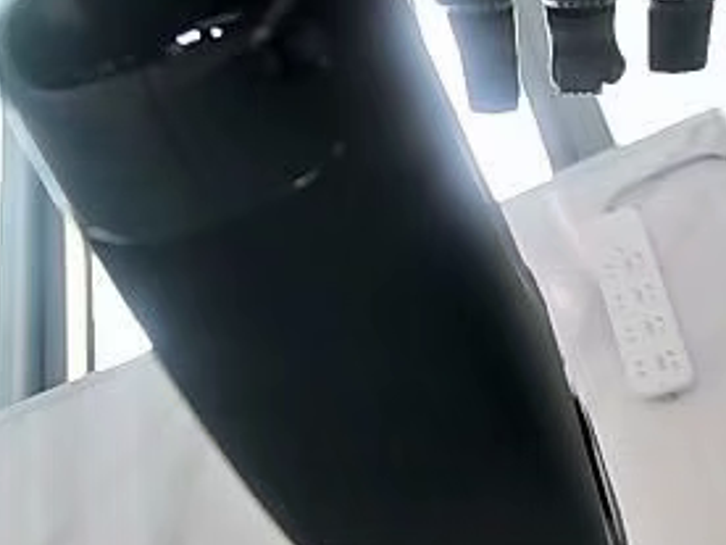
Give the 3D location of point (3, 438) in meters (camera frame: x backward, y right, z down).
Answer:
(-1.240, -0.485, 0.220)

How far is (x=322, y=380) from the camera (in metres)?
0.08

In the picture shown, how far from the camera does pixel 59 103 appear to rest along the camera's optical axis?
6.5 centimetres

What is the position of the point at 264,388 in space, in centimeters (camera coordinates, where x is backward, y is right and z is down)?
(-7.6, -0.9, 1.0)

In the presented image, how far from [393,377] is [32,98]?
38 millimetres

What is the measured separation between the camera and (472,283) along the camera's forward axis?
0.247 feet

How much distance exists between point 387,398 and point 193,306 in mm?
20

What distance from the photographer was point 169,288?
0.07 m

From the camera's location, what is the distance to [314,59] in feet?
0.21

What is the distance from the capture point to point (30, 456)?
1.20 meters

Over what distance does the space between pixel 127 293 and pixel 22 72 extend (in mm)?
21

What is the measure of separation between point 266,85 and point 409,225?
17mm

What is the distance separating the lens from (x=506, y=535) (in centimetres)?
8.7

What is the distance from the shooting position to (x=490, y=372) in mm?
79

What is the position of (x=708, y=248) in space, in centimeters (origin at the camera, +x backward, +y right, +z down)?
(-83.6, 38.1, -2.3)

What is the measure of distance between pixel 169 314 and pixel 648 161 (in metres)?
0.92

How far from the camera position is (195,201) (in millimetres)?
67
